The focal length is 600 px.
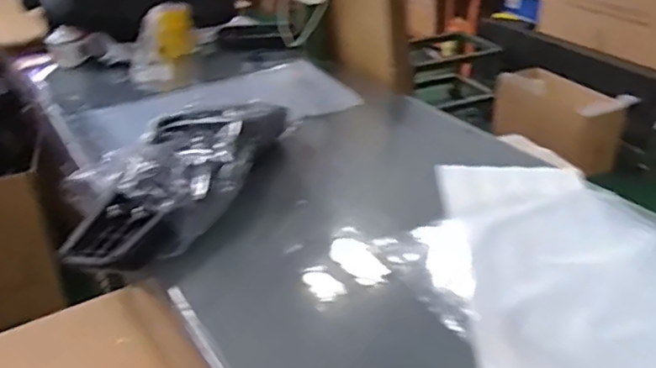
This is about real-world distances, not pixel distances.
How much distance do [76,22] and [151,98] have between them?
370mm

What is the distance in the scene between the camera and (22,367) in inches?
45.82

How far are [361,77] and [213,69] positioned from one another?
16.58 inches

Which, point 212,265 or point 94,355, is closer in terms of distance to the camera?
point 212,265

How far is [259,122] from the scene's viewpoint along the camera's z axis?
1.16m

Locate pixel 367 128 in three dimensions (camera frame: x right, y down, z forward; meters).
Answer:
(0.097, -0.136, 1.493)

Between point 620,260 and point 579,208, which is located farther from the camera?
point 579,208

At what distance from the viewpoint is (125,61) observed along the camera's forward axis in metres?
1.78

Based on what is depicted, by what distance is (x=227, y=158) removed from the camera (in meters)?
1.08

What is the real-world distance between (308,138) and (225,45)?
589mm

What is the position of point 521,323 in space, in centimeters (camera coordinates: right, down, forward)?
(26.9, 19.6, 84.4)

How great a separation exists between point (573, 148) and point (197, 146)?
2.04m

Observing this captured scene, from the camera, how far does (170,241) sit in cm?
96.2

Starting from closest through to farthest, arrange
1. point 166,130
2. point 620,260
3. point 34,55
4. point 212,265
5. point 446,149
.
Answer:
point 620,260, point 212,265, point 166,130, point 446,149, point 34,55

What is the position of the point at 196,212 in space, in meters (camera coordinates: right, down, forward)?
(-0.214, 0.046, 0.985)

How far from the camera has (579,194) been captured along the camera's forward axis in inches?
43.29

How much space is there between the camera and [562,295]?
87.8cm

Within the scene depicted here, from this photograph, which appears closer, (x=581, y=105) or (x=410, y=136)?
(x=410, y=136)

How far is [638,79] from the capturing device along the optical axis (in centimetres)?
249.1

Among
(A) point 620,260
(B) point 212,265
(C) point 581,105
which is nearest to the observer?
(A) point 620,260

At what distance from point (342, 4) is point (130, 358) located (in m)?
0.96

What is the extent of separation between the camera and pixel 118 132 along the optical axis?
148.9cm

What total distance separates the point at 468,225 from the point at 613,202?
277mm
